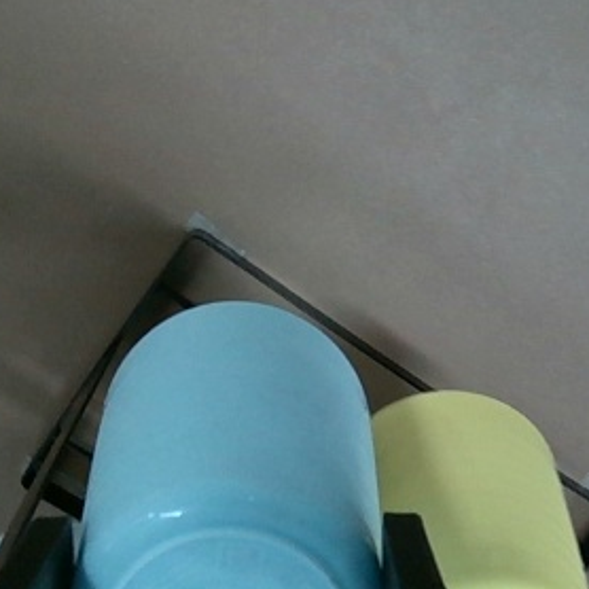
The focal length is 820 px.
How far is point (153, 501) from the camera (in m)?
0.139
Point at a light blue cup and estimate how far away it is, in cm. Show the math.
Location: (227, 570)
Edges: (83, 522), (378, 522)
Size in pixels = 378 - 83 = 295 px
True size: about 5.3 cm
Distance from the camera = focal length * true size / size in pixels = 820 * 5.3 / 295 = 14.7 cm
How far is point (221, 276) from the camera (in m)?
0.338
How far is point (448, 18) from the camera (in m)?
0.323
